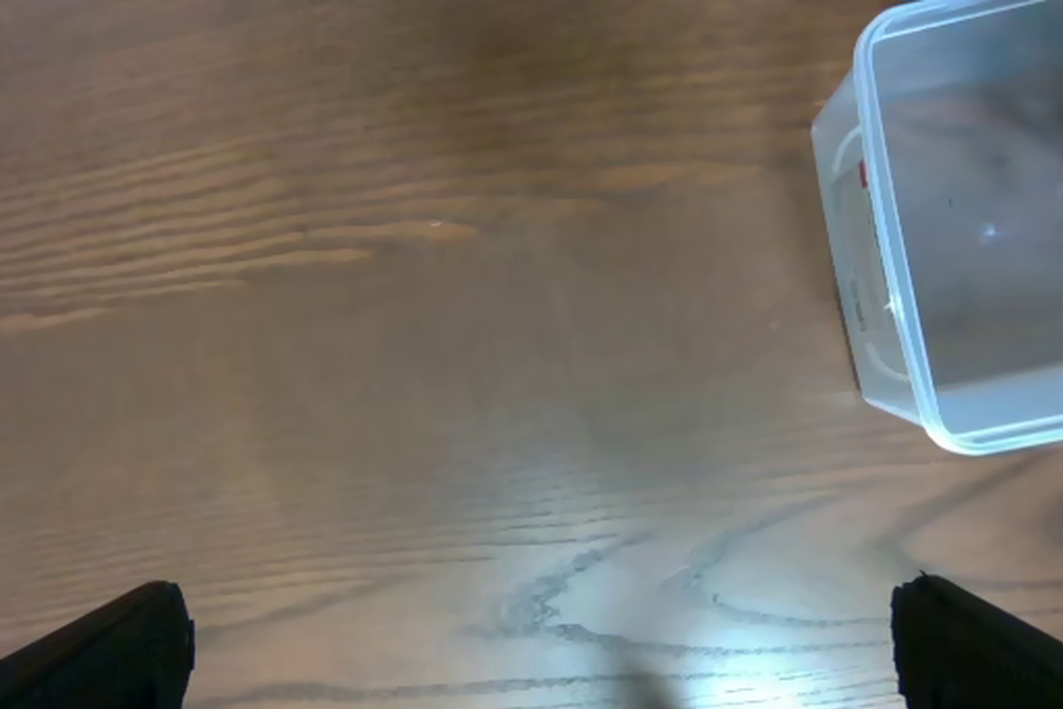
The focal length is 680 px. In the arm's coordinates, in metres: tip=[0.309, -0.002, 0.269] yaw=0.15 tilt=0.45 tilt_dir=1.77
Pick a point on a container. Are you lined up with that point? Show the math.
Container: at (1035, 293)
Spot straight below the gripper: (577, 431)
Gap right in the picture ≈ 0.249 m
Gap up in the picture ≈ 0.080 m
Picture right, in the arm's axes = (cos(yaw), sin(yaw)) = (cos(0.15), sin(0.15)) = (0.989, 0.149)
Picture up, in the arm's axes = (-sin(yaw), cos(yaw)) = (-0.149, 0.989)
Move = gap right * picture right + gap up * picture up = 0.249 * (0.989, 0.149) + 0.080 * (-0.149, 0.989) = (0.234, 0.116) m
New position = tip + move = (0.309, -0.002) + (0.234, 0.116) = (0.543, 0.114) m
Length of the move = sqrt(0.234^2 + 0.116^2) = 0.261 m
Lined up (within 0.02 m)? 0.261 >= 0.02, so no
